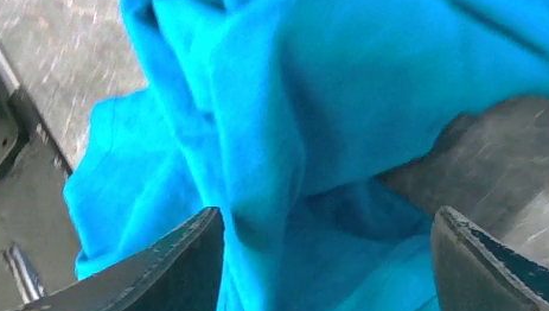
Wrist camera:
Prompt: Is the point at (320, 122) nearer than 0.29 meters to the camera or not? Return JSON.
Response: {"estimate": true}

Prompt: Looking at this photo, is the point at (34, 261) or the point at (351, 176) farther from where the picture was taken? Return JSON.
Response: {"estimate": "point at (34, 261)"}

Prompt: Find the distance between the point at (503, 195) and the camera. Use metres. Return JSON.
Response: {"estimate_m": 0.207}

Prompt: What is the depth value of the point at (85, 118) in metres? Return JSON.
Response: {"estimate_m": 0.367}

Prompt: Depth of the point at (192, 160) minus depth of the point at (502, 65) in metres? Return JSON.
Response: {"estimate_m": 0.119}

